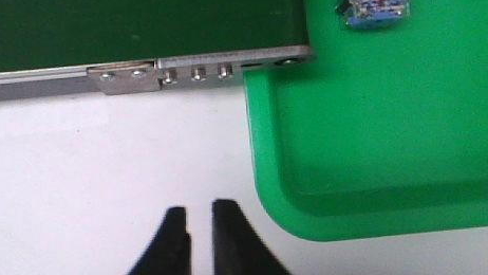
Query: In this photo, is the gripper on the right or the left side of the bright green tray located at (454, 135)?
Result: Left
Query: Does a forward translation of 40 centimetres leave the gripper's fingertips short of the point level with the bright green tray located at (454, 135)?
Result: No
